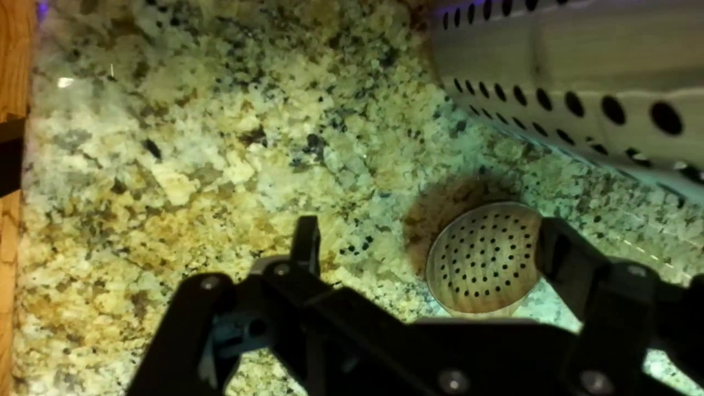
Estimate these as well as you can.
pixel x=128, y=85 depth value:
20.7 centimeters
depth at the perforated spoon bowl at x=484, y=258:
25.8 centimeters
range pixel x=128, y=85 to the perforated spoon bowl at x=484, y=258:
22.6 centimeters
pixel x=28, y=218 distance from lens:
22.2 centimeters
